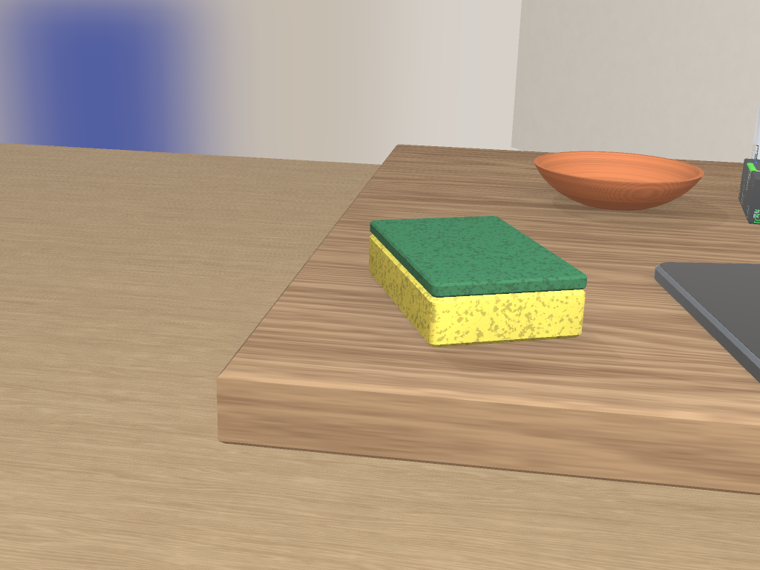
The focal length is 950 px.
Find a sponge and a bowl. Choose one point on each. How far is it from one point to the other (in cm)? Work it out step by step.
Sponge: at (476, 280), depth ≈ 38.0 cm
Bowl: at (617, 171), depth ≈ 68.8 cm
Gap in the image plane ≈ 15.7 cm
Depth gap = 68.8 - 38.0 = 30.8 cm
Straight-line distance = √(gap in the image plane² + depth gap²) = √(15.7² + 30.8²) = 34.6 cm
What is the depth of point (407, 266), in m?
0.41
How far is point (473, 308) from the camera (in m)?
0.38
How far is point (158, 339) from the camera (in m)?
2.61
